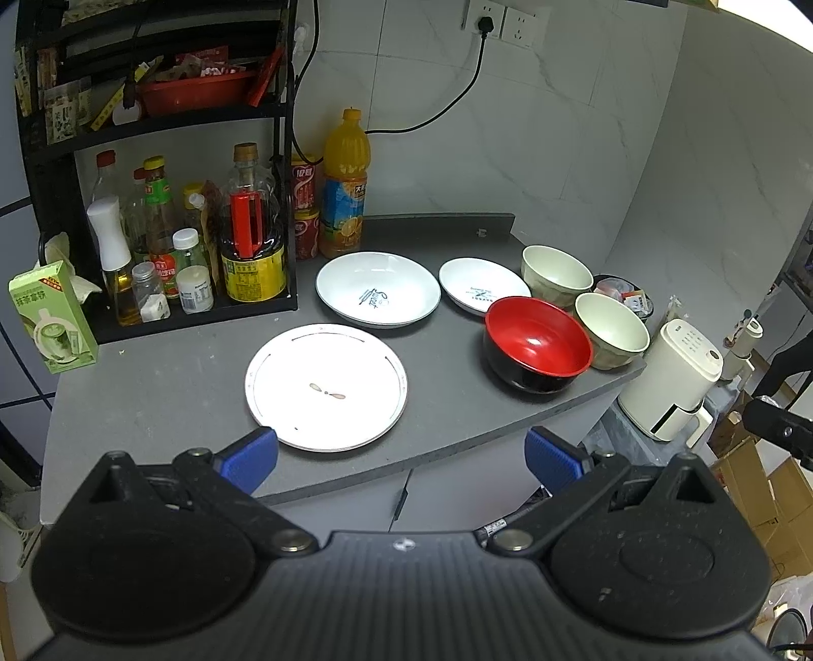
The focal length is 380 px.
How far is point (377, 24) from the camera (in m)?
0.48
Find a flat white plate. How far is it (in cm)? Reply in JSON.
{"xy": [326, 387], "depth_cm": 46.8}
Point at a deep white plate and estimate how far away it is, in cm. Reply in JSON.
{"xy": [377, 288], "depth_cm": 64.2}
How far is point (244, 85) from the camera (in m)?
0.38
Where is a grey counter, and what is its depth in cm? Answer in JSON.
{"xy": [168, 376], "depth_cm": 44.3}
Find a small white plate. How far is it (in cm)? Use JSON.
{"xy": [480, 286], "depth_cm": 69.7}
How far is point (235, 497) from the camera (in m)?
0.07
